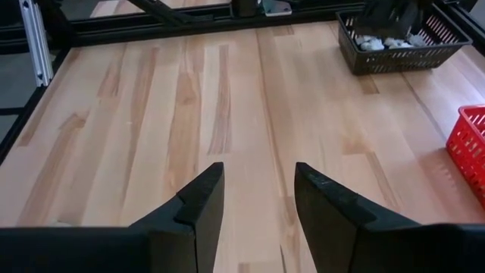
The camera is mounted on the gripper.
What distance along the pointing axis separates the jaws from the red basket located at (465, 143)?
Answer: Approx. 0.147 m
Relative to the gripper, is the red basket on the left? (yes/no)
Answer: No
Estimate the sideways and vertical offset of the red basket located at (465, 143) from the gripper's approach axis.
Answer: Right: 0.229 m, down: 0.045 m
